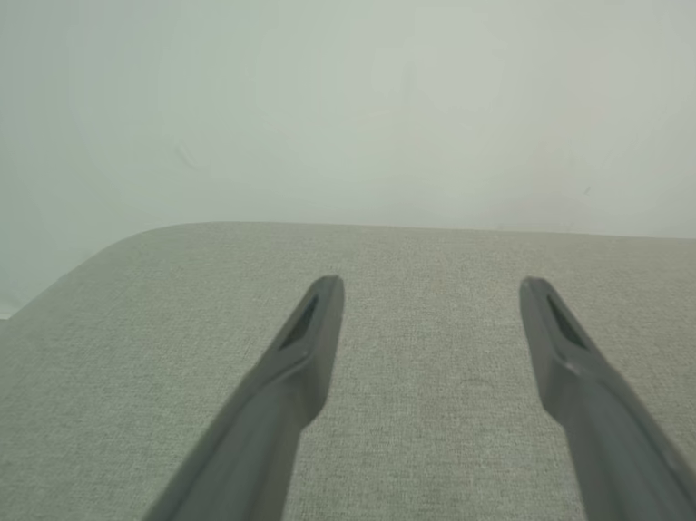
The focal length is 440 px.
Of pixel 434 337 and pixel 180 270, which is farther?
pixel 180 270

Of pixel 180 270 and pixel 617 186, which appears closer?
pixel 180 270

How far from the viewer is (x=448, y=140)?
1.998 feet

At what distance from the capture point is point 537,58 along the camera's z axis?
1.793 ft

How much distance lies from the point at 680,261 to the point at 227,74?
1.916 feet

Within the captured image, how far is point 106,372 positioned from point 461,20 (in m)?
0.54

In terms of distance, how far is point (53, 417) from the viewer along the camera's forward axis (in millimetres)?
274

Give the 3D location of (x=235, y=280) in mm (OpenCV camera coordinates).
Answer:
(-93, 17, 389)

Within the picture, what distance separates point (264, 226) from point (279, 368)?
1.431ft

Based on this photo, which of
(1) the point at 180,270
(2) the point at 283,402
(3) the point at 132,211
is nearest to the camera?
(2) the point at 283,402

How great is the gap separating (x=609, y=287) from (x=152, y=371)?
345 millimetres

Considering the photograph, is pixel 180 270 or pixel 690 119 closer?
pixel 180 270

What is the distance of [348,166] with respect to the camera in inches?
25.44

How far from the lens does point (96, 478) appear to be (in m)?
0.23

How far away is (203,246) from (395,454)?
313mm

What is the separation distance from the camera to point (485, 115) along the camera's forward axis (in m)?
0.59

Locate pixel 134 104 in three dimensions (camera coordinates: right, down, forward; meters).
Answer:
(-0.287, -0.213, 0.650)

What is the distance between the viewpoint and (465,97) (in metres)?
0.58

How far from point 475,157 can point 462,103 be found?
76mm

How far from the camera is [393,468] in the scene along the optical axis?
216 millimetres

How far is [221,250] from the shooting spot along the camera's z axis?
0.45 meters

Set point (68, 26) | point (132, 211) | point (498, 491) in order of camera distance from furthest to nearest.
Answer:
point (132, 211) → point (68, 26) → point (498, 491)

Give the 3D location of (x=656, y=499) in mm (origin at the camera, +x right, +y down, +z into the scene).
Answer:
(42, 33, 52)
